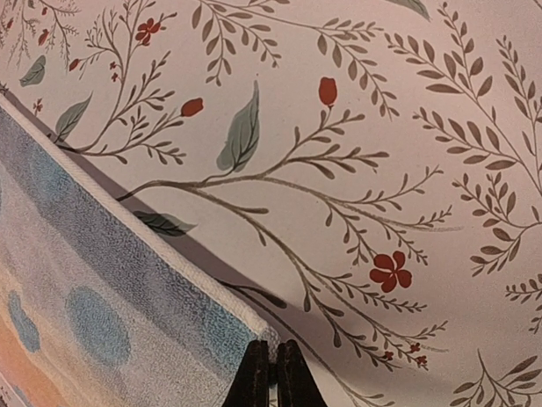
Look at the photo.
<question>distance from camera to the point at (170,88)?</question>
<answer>About 10.8 centimeters.</answer>
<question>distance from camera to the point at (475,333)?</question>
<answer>About 8.5 centimeters.</answer>
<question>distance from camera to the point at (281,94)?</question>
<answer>About 9.8 centimeters.</answer>
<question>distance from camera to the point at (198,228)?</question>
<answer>About 10.9 centimeters.</answer>
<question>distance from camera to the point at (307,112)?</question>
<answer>About 9.6 centimeters.</answer>
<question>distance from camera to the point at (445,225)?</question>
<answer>About 8.7 centimeters.</answer>
